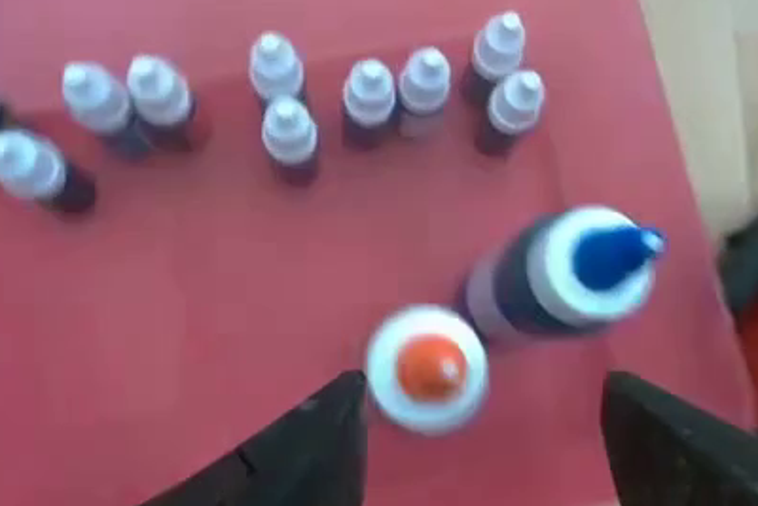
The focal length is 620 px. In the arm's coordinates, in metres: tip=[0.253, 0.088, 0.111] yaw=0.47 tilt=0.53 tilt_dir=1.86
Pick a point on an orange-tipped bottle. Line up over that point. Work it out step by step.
Orange-tipped bottle: at (427, 370)
Going straight down, the gripper lands at: (458, 412)
Gap right in the picture ≈ -0.008 m
Gap up in the picture ≈ 0.009 m
Picture right, in the arm's axes = (cos(yaw), sin(yaw)) = (cos(0.47), sin(0.47)) = (0.892, 0.453)
Picture up, in the arm's axes = (-sin(yaw), cos(yaw)) = (-0.453, 0.892)
Move = gap right × picture right + gap up × picture up = -0.008 × (0.892, 0.453) + 0.009 × (-0.453, 0.892) = (-0.011, 0.004) m
New position = tip + move = (0.253, 0.088) + (-0.011, 0.004) = (0.242, 0.092) m
Length of the move = √((-0.011)² + 0.004²) = 0.012 m
Lined up before the move (within 0.02 m)? 0.012 < 0.02, so yes
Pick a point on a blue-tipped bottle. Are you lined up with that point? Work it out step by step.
Blue-tipped bottle: at (567, 271)
Going straight down, the gripper lands at: (458, 412)
Gap right in the picture ≈ 0.026 m
Gap up in the picture ≈ 0.033 m
Picture right, in the arm's axes = (cos(yaw), sin(yaw)) = (cos(0.47), sin(0.47)) = (0.892, 0.453)
Picture up, in the arm's axes = (-sin(yaw), cos(yaw)) = (-0.453, 0.892)
Move = gap right × picture right + gap up × picture up = 0.026 × (0.892, 0.453) + 0.033 × (-0.453, 0.892) = (0.008, 0.041) m
New position = tip + move = (0.253, 0.088) + (0.008, 0.041) = (0.261, 0.129) m
Length of the move = √(0.008² + 0.041²) = 0.042 m
Lined up (within 0.02 m)? 0.042 ≥ 0.02, so no
